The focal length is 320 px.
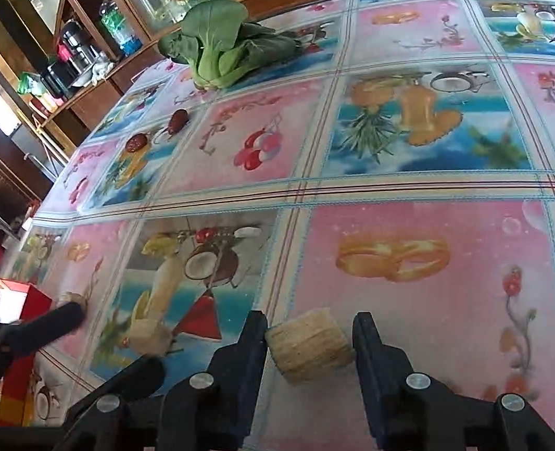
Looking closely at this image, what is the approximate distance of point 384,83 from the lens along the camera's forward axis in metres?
0.227

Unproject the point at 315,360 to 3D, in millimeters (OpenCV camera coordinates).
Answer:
(12, 46, 101)

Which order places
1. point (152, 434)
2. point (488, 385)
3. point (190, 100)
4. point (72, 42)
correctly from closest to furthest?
1. point (152, 434)
2. point (488, 385)
3. point (190, 100)
4. point (72, 42)

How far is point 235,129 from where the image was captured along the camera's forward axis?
271mm

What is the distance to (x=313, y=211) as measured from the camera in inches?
7.01

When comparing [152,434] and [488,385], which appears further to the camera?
[488,385]

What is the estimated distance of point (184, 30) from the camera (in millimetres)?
303

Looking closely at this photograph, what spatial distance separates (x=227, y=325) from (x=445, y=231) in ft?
0.386

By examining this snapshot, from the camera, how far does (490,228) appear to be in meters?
0.126

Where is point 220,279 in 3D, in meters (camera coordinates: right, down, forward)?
(-0.033, 0.030, 0.178)

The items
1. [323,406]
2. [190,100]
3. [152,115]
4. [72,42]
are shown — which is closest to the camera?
[323,406]

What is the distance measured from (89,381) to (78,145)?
2153mm

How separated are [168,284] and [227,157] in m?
0.110

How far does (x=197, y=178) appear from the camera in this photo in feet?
0.815

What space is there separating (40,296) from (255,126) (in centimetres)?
26.2

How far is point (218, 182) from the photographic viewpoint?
23.3 cm

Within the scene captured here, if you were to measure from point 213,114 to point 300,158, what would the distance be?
0.147m

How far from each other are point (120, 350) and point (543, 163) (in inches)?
11.04

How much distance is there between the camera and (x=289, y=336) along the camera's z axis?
106 millimetres

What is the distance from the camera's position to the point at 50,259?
30.8 centimetres

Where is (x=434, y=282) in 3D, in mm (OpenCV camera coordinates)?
(68, 25, 125)

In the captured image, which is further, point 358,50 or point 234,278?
point 358,50

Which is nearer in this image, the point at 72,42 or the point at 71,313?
the point at 71,313
